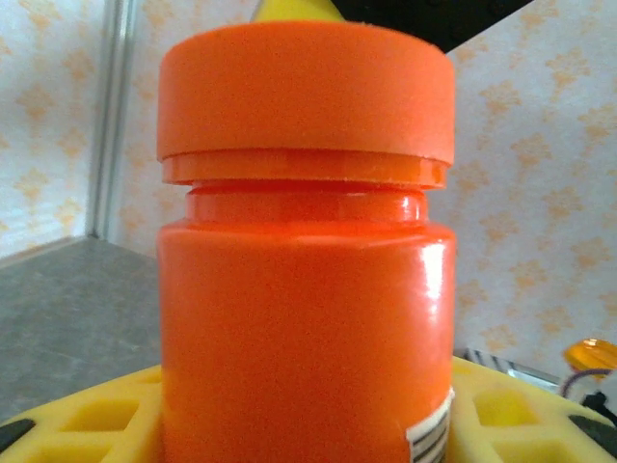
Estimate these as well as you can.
### Report x, y, z in millimetres for the orange bottle, relative to the camera, with axes x right, y down, z forward.
(0, 4, 47)

